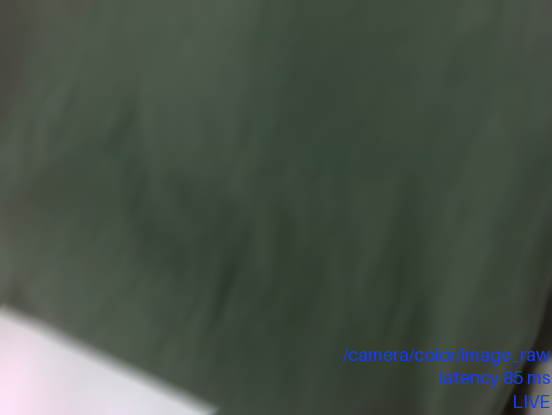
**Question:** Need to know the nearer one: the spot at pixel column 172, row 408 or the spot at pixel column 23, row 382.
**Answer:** the spot at pixel column 172, row 408

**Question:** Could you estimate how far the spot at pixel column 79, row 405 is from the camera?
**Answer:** 29.6 cm

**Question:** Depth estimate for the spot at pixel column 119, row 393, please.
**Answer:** 28.2 cm

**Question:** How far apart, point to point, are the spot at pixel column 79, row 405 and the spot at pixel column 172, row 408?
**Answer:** 6.0 cm

